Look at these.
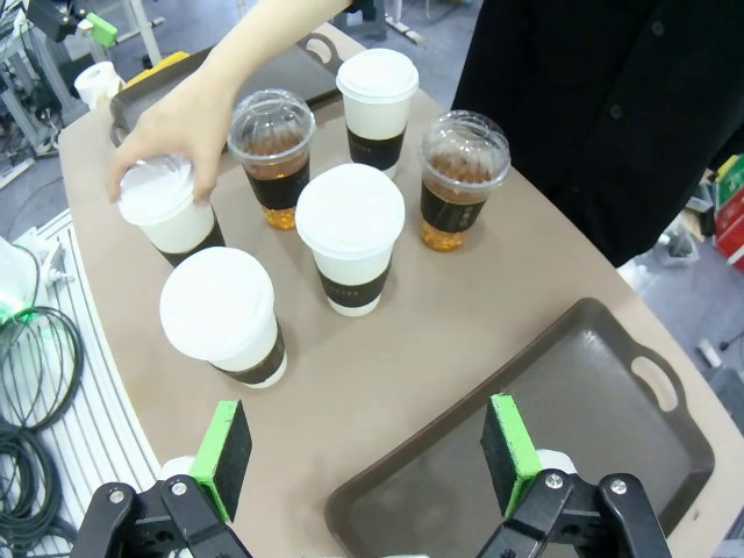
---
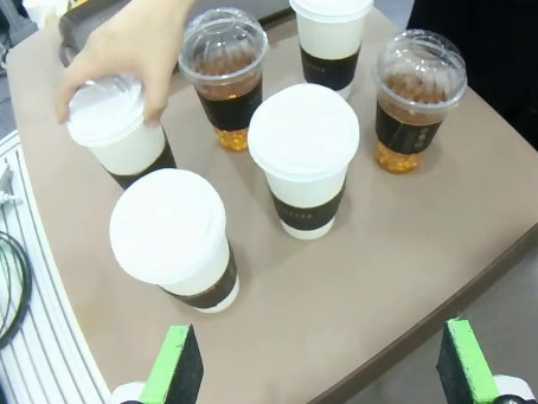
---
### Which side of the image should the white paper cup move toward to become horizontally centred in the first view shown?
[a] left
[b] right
b

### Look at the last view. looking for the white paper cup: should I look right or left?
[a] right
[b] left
b

